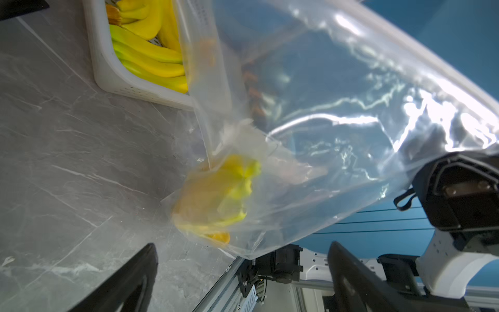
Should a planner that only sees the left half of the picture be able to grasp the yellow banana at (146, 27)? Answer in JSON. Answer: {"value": "yes"}
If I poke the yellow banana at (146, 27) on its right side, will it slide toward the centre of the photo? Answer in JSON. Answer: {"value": "no"}
